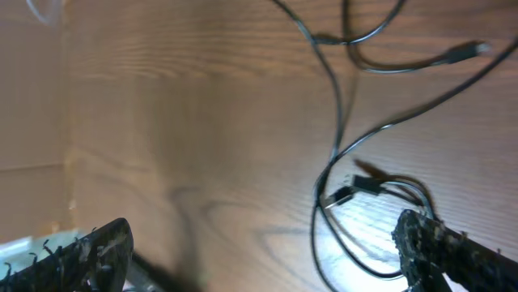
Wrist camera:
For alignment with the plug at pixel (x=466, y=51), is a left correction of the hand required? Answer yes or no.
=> no
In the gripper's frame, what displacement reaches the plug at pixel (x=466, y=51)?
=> 0.174 m to the right / 0.052 m up / 0.159 m forward
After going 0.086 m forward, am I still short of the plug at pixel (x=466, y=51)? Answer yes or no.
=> yes
